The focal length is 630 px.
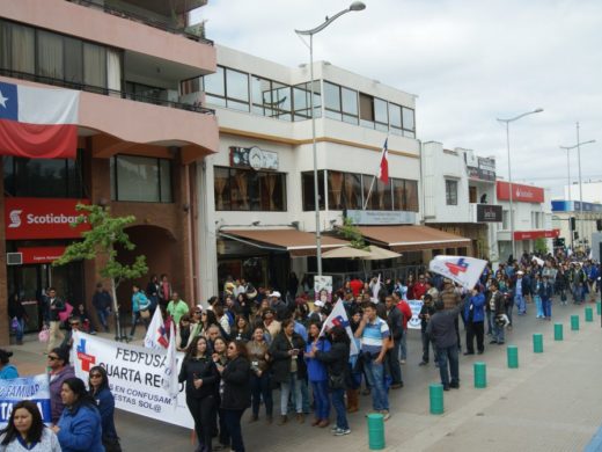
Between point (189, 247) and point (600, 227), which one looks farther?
point (600, 227)

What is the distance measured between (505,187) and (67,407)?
49024 mm

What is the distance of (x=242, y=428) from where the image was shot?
9.81 m

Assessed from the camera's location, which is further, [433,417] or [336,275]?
[336,275]

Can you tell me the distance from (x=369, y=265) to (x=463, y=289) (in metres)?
16.0

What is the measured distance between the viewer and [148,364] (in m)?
9.49

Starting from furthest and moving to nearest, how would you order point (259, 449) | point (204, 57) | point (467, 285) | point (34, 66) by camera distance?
point (204, 57) → point (34, 66) → point (467, 285) → point (259, 449)

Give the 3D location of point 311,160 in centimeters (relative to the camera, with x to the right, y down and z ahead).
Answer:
(52, -305, 2925)

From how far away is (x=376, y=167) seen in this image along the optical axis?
33356mm

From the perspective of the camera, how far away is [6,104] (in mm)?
16036

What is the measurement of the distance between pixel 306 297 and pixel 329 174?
36.0 feet

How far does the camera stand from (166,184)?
23521mm

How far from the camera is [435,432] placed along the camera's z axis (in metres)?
8.95

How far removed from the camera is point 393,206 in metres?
35.4

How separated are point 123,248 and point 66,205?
5.32 m

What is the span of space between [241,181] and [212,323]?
1635 cm

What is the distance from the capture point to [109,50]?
20254mm

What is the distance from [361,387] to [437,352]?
64.1 inches

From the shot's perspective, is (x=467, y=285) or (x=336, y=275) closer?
(x=467, y=285)

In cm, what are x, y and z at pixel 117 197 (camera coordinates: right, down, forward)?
(-633, -98, 2176)

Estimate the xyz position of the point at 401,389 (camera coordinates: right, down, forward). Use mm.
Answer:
(1878, 3069, 11734)

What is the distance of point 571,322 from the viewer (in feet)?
60.9

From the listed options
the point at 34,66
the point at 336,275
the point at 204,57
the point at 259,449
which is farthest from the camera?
the point at 336,275
